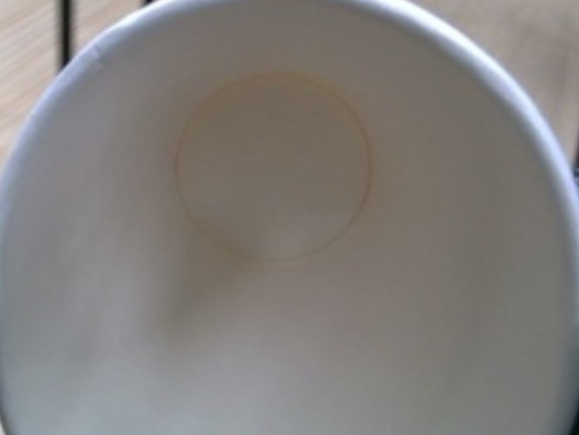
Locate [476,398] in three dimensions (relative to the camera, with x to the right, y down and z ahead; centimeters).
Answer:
(2.6, 2.5, 8.4)

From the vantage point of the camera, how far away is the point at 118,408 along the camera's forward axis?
89mm

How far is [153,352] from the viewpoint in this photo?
0.099 meters

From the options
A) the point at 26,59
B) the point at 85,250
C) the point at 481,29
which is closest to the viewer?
the point at 85,250

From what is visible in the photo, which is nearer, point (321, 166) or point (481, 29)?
point (321, 166)

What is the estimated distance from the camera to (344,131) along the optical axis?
0.118 metres

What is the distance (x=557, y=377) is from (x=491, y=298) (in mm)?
14

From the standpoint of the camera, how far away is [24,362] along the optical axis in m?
0.075

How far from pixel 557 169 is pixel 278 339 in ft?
0.204

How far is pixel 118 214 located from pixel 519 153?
0.211 ft

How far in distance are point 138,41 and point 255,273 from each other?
0.244 feet

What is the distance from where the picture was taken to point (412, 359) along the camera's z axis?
0.310 feet

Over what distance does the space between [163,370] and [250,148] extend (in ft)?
0.167

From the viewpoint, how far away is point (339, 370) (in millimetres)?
102

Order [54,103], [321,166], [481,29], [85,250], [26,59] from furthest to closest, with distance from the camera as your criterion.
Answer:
[481,29] → [26,59] → [321,166] → [85,250] → [54,103]

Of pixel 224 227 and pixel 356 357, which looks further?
pixel 224 227

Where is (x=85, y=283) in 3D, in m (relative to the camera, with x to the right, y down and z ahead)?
(-0.035, 0.011, 0.090)

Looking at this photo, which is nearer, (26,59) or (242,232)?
(242,232)

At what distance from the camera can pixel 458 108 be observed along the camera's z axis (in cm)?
7.7

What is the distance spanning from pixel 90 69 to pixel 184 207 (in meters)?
0.063

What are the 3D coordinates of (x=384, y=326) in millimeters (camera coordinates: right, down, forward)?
(16, 19, 102)

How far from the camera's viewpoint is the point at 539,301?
0.253ft

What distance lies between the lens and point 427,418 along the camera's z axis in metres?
0.088
